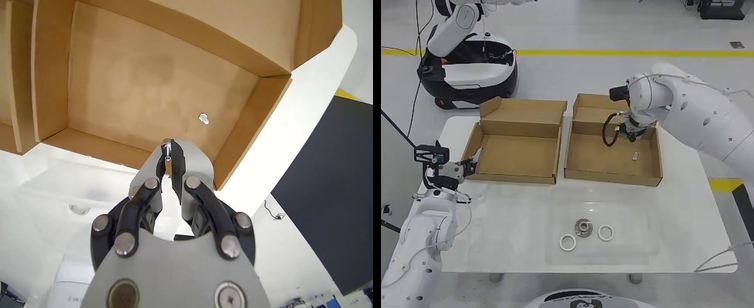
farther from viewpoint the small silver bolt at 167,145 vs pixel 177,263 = small silver bolt at 167,145
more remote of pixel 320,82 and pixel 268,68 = pixel 320,82
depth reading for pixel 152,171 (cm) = 9.9
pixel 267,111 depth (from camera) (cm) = 19.4
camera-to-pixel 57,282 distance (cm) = 35.0
